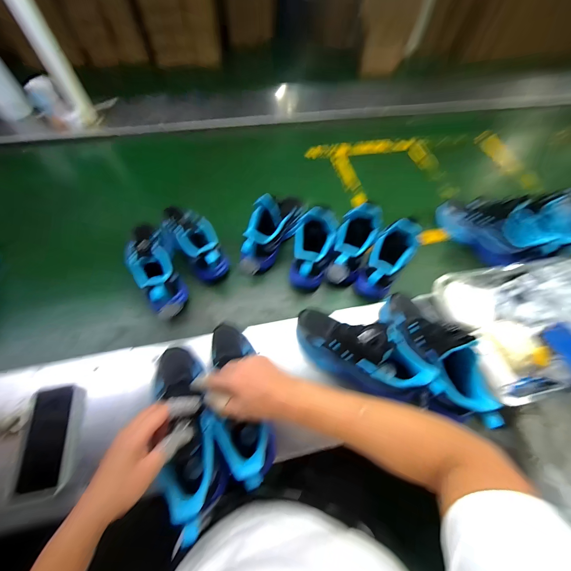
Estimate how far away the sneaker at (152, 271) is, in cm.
56.1
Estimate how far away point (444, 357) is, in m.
0.392
